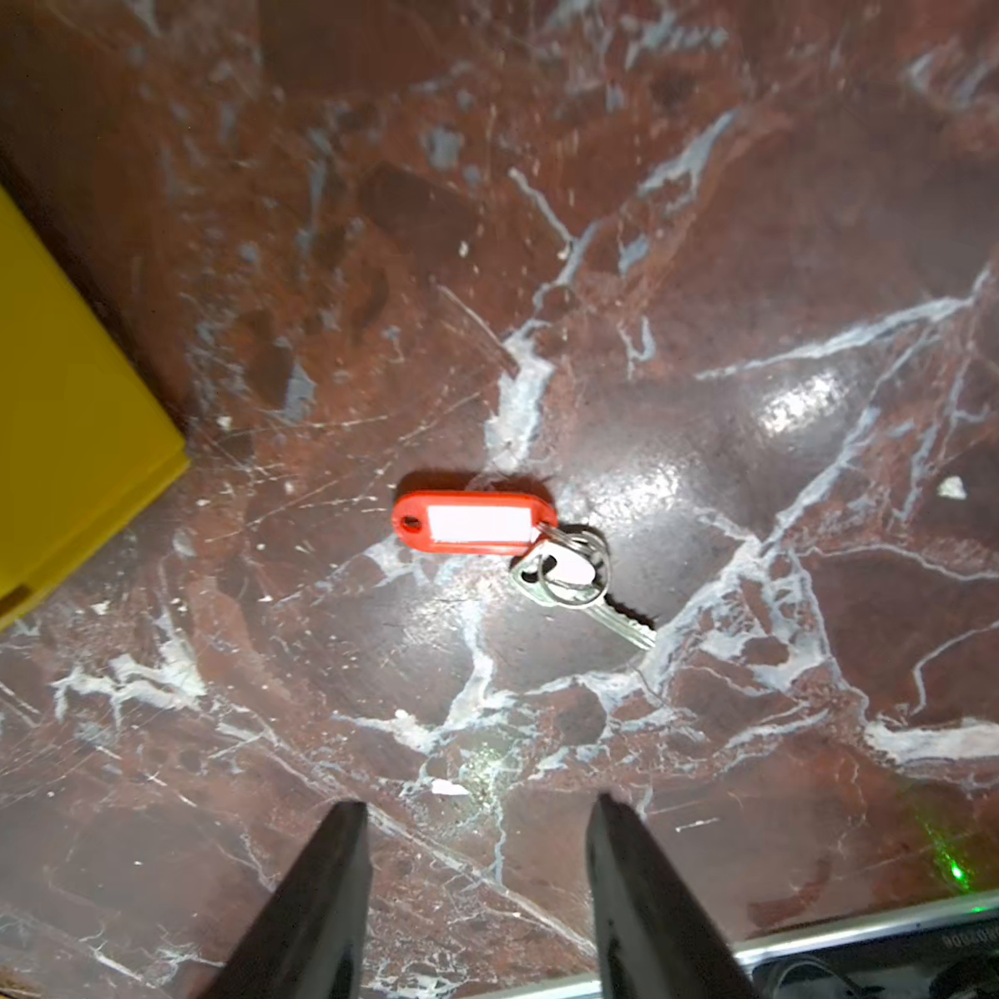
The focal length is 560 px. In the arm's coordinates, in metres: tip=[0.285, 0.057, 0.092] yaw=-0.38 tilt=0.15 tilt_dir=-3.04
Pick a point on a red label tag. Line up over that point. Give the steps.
Red label tag: pixel (500, 538)
Where the gripper would land: (519, 536)
Error right in the image ~ -0.006 m
Error up in the image ~ -0.001 m
Image right, in the arm's axes = (cos(yaw), sin(yaw)) = (cos(-0.38), sin(-0.38)) = (0.929, -0.371)
Image up, in the arm's axes = (-sin(yaw), cos(yaw)) = (0.371, 0.929)
Move = error right * image right + error up * image up = -0.006 * (0.929, -0.371) + (-0.001) * (0.371, 0.929) = (-0.006, 0.001) m
Goal = tip + move = (0.285, 0.057) + (-0.006, 0.001) = (0.279, 0.058) m
Length of the move = sqrt((-0.006)**2 + 0.001**2) = 0.006 m
Already lined up (within 0.02 m)? 0.006 < 0.02, so yes
